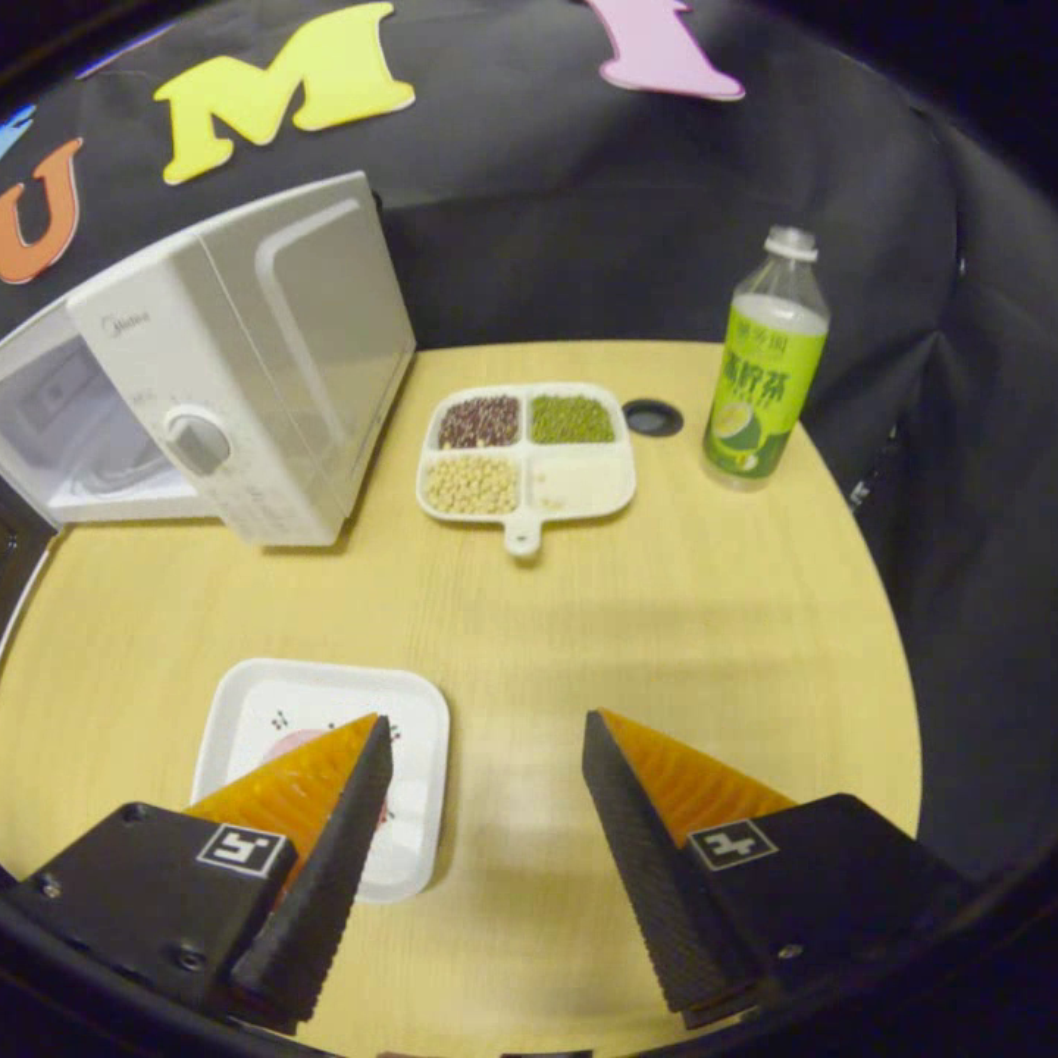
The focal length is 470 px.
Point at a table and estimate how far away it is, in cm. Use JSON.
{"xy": [698, 619], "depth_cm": 25.8}
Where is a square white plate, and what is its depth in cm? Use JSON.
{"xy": [416, 767], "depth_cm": 22.7}
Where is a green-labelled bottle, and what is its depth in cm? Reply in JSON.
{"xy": [769, 360], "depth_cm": 21.5}
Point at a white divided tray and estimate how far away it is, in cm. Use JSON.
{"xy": [529, 462], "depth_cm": 34.6}
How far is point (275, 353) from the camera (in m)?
0.233
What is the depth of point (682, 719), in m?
0.222
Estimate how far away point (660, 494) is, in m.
0.323
